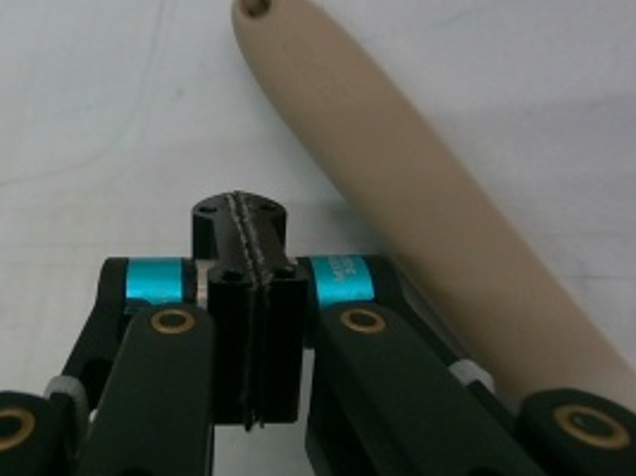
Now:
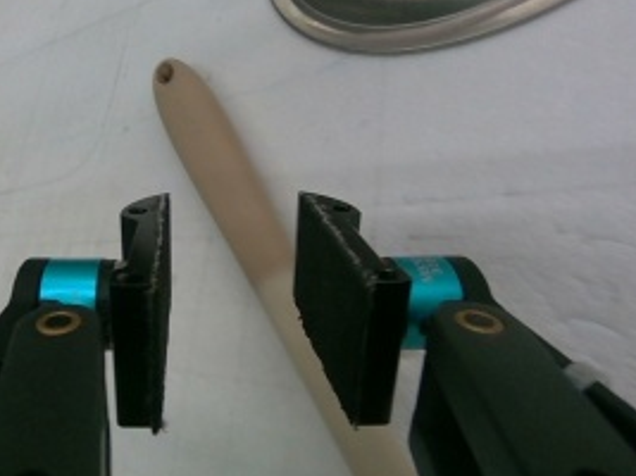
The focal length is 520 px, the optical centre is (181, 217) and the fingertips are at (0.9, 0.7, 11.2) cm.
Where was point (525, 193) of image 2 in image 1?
out of view
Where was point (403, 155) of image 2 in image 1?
out of view
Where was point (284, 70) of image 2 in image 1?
out of view
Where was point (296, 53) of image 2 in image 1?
out of view
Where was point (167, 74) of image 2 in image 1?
[257, 5]
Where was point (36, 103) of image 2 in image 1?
[36, 60]
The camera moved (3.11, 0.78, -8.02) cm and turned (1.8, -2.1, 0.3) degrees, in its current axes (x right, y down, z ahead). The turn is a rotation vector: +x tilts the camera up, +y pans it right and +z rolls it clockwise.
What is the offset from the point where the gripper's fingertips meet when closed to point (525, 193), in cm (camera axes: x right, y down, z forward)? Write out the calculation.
Same point in image 1: out of view, so can't triangulate
Depth ≈ 13.2 cm
Right of the camera = (x - centre x) * depth / focal length = (525 - 181) * 13.2 / 520 = 8.7 cm
Down from the camera = (y - centre y) * depth / focal length = (193 - 217) * 13.2 / 520 = -0.6 cm
From the fingertips = (right, down, depth) - fingertips = (8.7, -0.6, 13.2) - (0.9, 0.7, 11.2) = (7.8, -1.3, 2.0) cm
Between the fingers? no
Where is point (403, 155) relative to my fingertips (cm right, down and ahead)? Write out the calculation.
Same point in image 1: out of view, so can't triangulate
Depth ≈ 15.6 cm
Right of the camera = (x - centre x) * depth / focal length = (403 - 181) * 15.6 / 520 = 6.7 cm
Down from the camera = (y - centre y) * depth / focal length = (155 - 217) * 15.6 / 520 = -1.9 cm
From the fingertips = (right, down, depth) - fingertips = (6.7, -1.9, 15.6) - (0.9, 0.7, 11.2) = (5.8, -2.6, 4.4) cm
Between the fingers? no
